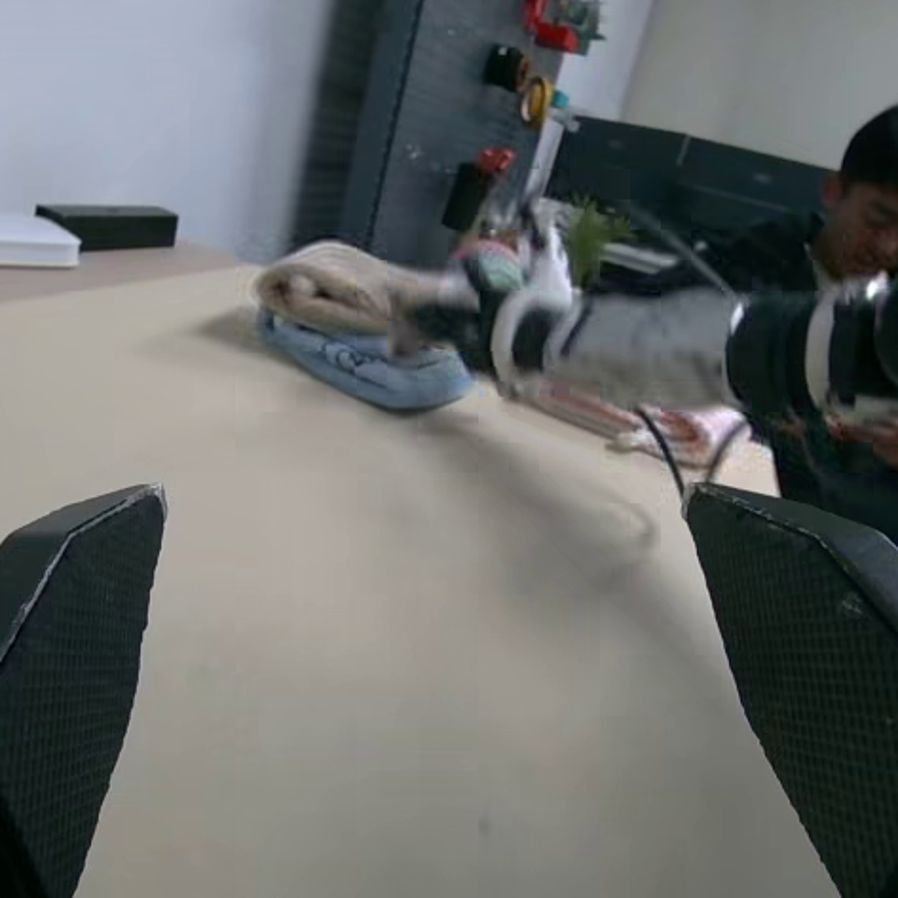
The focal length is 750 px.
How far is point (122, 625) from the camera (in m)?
0.088
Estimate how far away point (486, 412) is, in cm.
60.0
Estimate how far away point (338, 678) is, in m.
0.268
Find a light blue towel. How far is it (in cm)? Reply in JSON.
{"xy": [426, 380], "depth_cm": 56.1}
